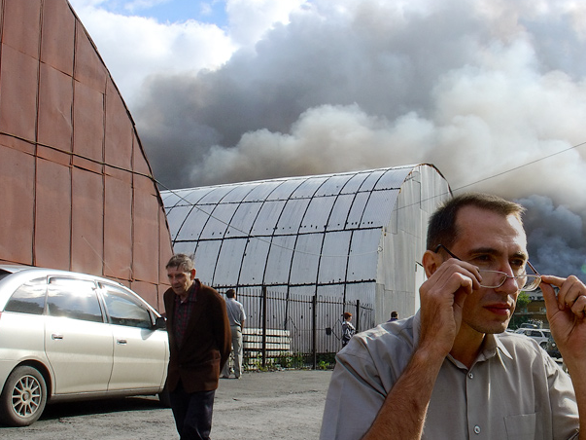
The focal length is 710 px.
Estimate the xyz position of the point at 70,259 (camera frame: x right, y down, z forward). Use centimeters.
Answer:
(-424, 75, 1347)

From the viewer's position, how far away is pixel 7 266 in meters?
8.04

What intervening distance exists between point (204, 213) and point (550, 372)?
3005cm

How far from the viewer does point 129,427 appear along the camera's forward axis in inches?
311

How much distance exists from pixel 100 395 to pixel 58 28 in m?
8.10

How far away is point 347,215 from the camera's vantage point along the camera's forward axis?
28099 millimetres

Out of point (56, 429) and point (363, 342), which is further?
point (56, 429)

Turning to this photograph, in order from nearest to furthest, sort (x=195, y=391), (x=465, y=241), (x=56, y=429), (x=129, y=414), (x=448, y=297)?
(x=448, y=297) → (x=465, y=241) → (x=195, y=391) → (x=56, y=429) → (x=129, y=414)

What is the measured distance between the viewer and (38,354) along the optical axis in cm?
772

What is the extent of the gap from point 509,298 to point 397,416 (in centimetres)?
57

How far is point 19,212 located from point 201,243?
17606 millimetres

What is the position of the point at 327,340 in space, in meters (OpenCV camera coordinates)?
(1.18, 4.15, 24.41)

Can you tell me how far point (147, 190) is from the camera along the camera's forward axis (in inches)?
627

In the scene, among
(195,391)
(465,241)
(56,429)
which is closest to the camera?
(465,241)

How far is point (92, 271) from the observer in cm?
1401

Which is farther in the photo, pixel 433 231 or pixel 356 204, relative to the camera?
pixel 356 204

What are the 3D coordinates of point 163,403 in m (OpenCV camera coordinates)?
(-1.79, 2.54, 9.79)

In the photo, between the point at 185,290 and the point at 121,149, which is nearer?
the point at 185,290

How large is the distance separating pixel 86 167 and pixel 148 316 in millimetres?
5714

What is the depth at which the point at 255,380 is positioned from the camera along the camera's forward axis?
1538cm

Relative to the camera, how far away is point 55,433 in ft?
23.9

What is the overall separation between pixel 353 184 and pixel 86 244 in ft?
58.2

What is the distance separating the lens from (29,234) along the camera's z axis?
12.6 meters
